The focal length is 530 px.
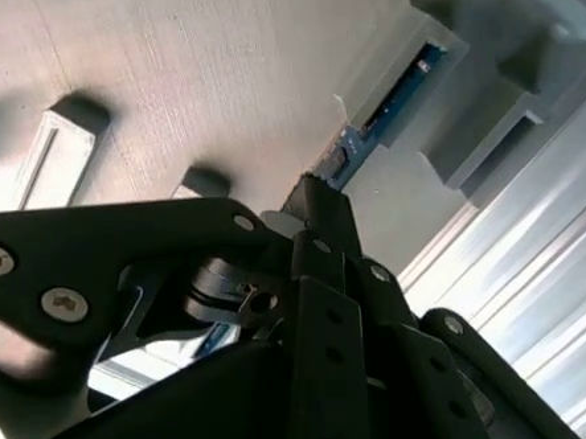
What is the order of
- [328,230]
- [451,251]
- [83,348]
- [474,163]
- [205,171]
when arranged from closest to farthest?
[83,348] → [328,230] → [474,163] → [205,171] → [451,251]

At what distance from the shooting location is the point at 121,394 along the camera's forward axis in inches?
9.66

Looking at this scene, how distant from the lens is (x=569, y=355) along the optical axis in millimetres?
231

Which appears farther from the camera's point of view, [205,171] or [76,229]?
[205,171]

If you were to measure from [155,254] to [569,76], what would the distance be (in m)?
0.146

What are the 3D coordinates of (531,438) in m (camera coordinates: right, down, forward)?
(0.046, 0.042, 0.098)

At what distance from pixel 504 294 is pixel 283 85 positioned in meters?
0.124

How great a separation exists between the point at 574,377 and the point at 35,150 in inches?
9.53

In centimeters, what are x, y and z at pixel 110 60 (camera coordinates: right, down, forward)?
(-5.8, -5.0, 16.7)

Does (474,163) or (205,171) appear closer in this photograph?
(474,163)

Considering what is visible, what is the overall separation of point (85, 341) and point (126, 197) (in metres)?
0.124

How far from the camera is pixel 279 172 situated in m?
0.186

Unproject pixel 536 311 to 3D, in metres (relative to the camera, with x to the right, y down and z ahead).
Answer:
(0.102, 0.039, 0.219)

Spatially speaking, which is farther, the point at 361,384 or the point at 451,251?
the point at 451,251

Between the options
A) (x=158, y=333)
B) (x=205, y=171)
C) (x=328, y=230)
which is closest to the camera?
(x=158, y=333)

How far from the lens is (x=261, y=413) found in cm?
7.6

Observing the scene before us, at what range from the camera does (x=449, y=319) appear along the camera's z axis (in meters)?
0.124

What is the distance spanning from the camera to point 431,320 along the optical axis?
121mm

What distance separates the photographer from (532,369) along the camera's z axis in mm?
235

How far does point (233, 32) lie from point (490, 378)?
0.400ft

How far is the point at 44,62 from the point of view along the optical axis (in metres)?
0.168

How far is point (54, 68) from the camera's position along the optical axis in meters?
0.168

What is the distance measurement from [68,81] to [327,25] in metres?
0.085
